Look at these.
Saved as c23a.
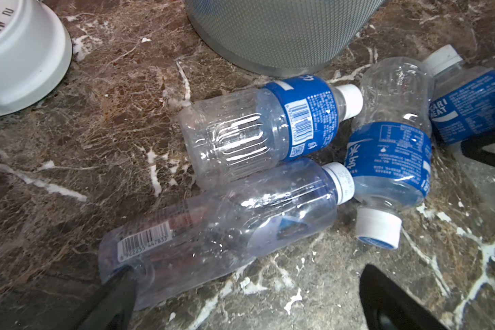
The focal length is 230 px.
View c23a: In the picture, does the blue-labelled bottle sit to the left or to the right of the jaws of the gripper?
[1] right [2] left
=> 1
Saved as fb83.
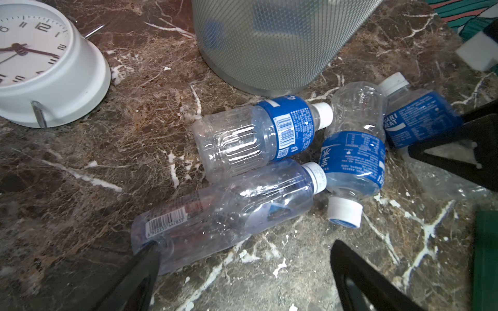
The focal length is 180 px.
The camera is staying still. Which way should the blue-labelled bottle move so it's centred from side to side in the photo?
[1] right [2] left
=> 2
